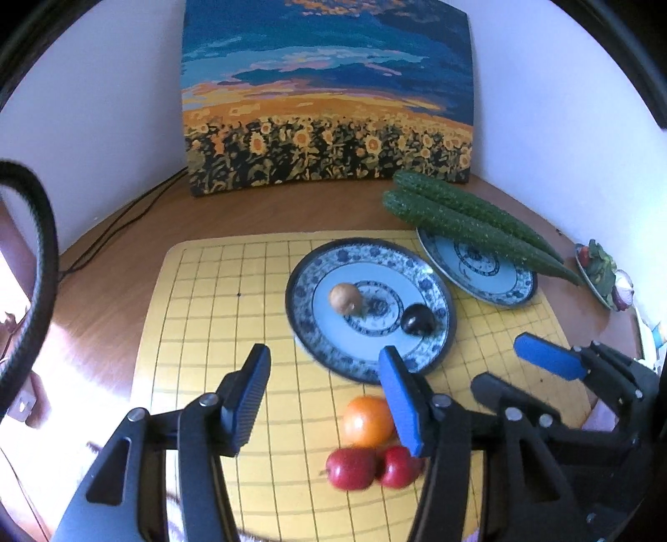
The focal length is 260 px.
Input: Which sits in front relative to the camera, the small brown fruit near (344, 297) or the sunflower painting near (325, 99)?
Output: The small brown fruit.
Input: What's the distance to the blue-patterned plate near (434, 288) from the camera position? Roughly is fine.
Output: 23 centimetres.
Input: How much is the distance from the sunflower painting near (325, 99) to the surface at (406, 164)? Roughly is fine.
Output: 17 centimetres.
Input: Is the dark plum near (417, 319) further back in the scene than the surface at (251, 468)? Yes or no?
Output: Yes.
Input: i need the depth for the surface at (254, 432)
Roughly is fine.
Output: 15 centimetres.
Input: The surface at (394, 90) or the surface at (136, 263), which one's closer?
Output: The surface at (136, 263).
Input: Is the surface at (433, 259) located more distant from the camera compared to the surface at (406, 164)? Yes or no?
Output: No.
